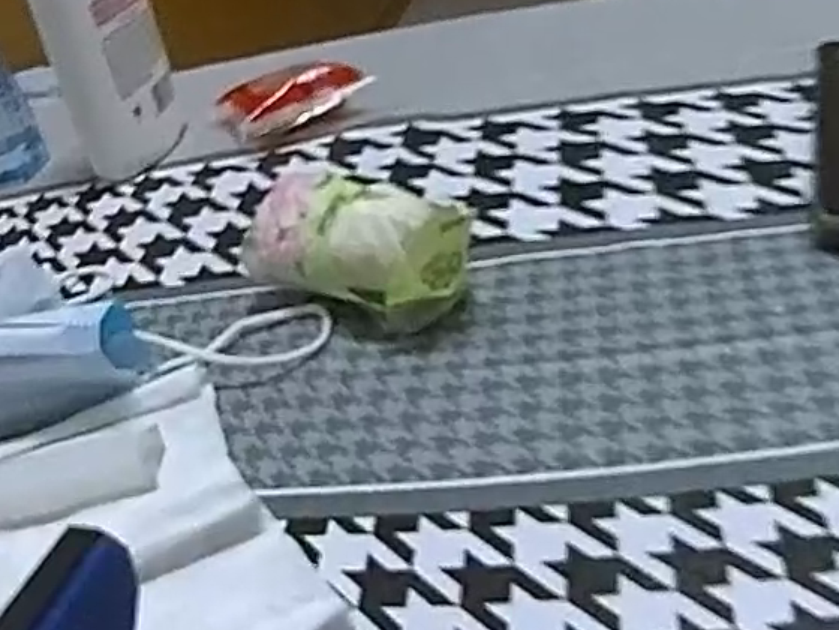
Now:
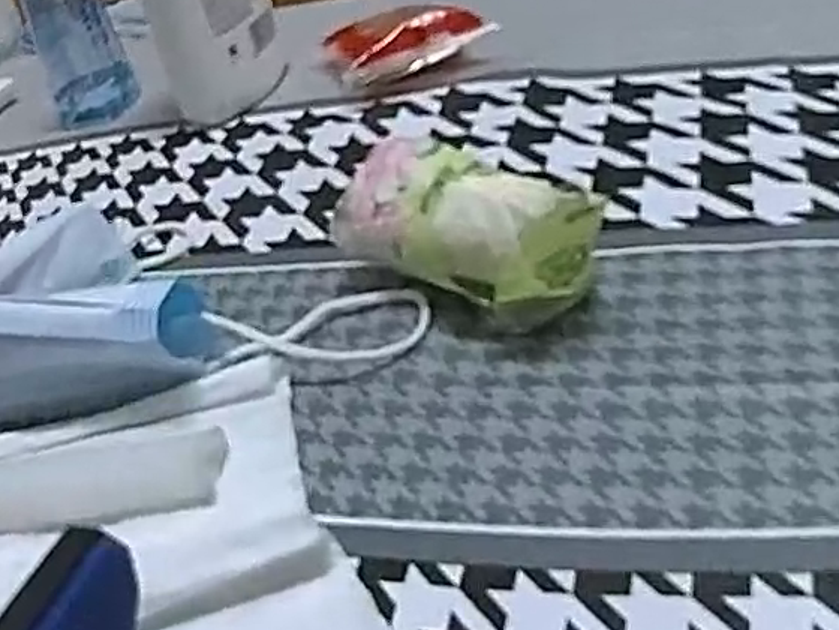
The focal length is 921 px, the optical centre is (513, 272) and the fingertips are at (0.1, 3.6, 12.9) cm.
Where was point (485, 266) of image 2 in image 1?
[376, 276]
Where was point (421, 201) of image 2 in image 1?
[318, 225]
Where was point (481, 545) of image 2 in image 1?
[388, 499]
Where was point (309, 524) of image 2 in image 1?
[241, 492]
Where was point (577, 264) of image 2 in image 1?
[455, 268]
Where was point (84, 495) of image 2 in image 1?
[40, 495]
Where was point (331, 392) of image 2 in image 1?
[250, 392]
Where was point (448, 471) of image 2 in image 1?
[356, 445]
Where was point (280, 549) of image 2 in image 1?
[217, 512]
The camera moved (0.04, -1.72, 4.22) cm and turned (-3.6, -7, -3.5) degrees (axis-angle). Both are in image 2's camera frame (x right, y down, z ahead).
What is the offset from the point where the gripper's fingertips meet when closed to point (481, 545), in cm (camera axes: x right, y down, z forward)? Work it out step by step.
In image 1: (388, 499)
Lens distortion: small
With the camera's turn undone = (388, 499) rotated by (3.6, 7, 3.5) degrees = (491, 432)
Shift in y = 432 − 545 = -113 px
Pixels from centre = 432 − 272 = 160 px
Depth = (focal length × move down − pixels from centre × move ahead) ÷ shift = (921 × (-1.72) − 160 × 4.22) ÷ (-113) = (-1584.12 − 675.2) ÷ (-113) = -2259.32 ÷ (-113) = 20.0 cm
Right of the camera ≈ -0.7 cm
Down from the camera ≈ 6.1 cm
Offset = (right, down, depth) − fingertips = (-0.7, 6.1, 20.0) − (0.1, 3.6, 12.9) = (-0.8, 2.5, 7.1) cm
Is that point where the fingertips would close? no
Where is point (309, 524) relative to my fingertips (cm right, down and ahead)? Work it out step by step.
In image 1: (241, 492)
Lens distortion: large, but it mostly cancels out here
With the camera's turn undone = (241, 492) rotated by (3.6, 7, 3.5) degrees = (352, 413)
Shift in y = 413 − 524 = -111 px
Pixels from centre = 413 − 272 = 141 px
Depth = (focal length × move down − pixels from centre × move ahead) ÷ shift = (921 × (-1.72) − 141 × 4.22) ÷ (-111) = (-1584.12 − 595.02) ÷ (-111) = -2179.14 ÷ (-111) = 19.6 cm
Right of the camera ≈ -4.6 cm
Down from the camera ≈ 5.6 cm
Offset = (right, down, depth) − fingertips = (-4.6, 5.6, 19.6) − (0.1, 3.6, 12.9) = (-4.7, 2.0, 6.7) cm
Is that point where the fingertips would close? no
